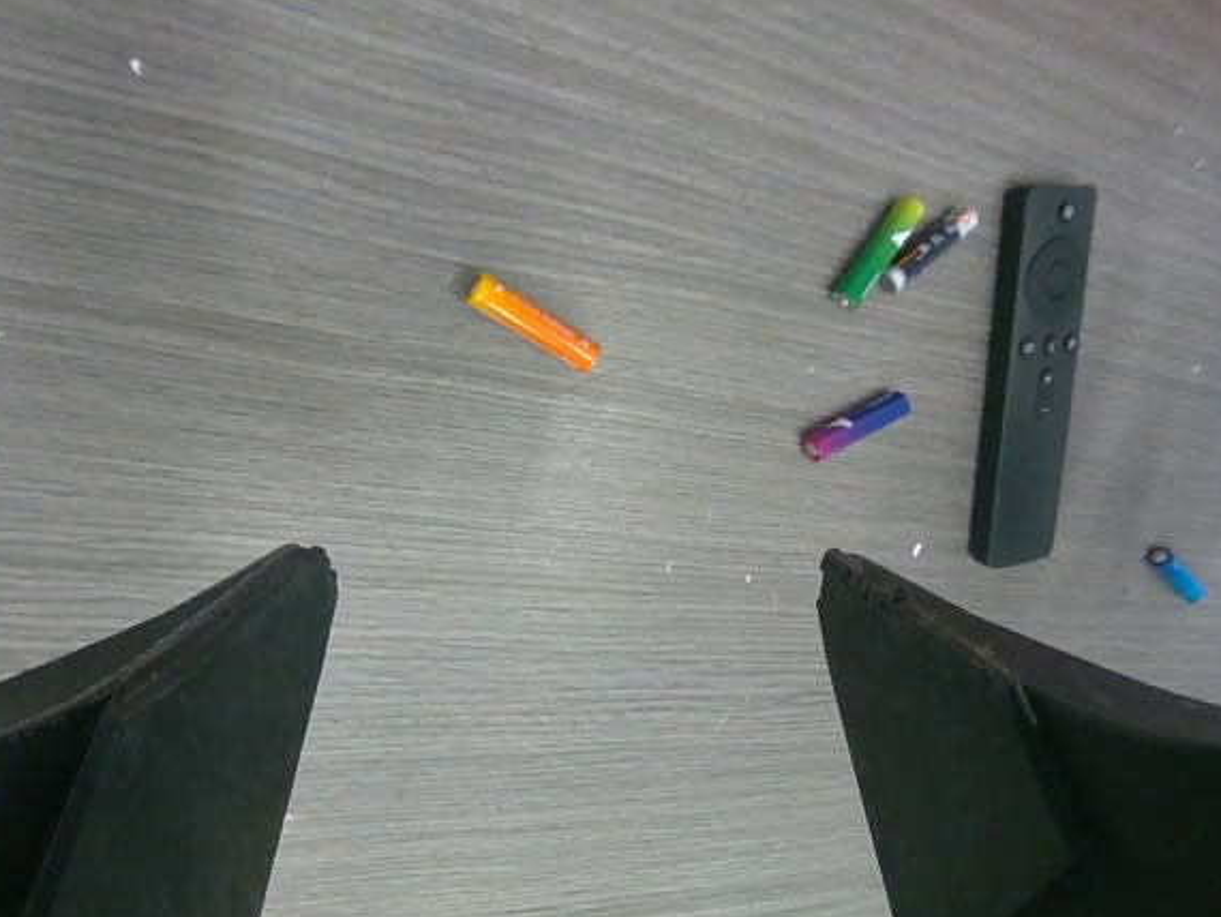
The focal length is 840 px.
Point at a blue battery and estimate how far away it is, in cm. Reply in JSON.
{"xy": [1159, 558], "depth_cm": 39.7}
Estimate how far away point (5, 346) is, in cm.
19.9
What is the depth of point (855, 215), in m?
0.287
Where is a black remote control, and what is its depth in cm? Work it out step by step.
Location: (1046, 228)
Edges: (1010, 564), (1052, 185)
Apparent size = sqrt((1052 - 1010)^2 + (564 - 185)^2) = 381 px
Real size ≈ 14.8 cm
Distance from the camera = focal length * real size / apparent size = 840 * 14.8 / 381 = 32.6 cm
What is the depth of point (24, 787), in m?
0.067
